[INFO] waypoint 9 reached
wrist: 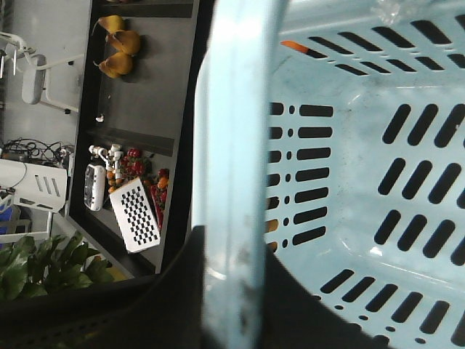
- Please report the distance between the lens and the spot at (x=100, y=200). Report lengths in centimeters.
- The depth is 130.0 centimetres.
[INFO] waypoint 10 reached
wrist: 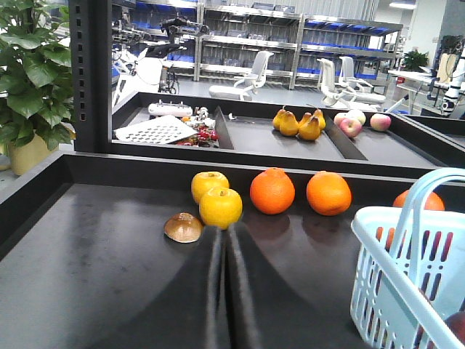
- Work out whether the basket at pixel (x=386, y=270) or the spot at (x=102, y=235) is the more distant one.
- My answer is the spot at (x=102, y=235).
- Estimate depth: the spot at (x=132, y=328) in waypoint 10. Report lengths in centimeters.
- Roughly 6.7 centimetres from the viewpoint.
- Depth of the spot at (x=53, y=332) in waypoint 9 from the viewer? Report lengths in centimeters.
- Depth: 70.0 centimetres.
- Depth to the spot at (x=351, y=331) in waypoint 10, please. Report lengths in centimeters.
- It's 46.1 centimetres away.
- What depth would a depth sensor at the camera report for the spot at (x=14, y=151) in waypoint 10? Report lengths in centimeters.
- 197.0 centimetres.
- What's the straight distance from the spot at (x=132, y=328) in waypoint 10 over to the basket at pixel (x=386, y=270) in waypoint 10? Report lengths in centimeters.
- It's about 35.0 centimetres.
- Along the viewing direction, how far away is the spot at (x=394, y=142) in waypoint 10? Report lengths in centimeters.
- Approximately 139.4 centimetres.
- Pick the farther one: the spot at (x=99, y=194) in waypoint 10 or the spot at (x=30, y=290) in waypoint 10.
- The spot at (x=99, y=194) in waypoint 10, it's more distant.
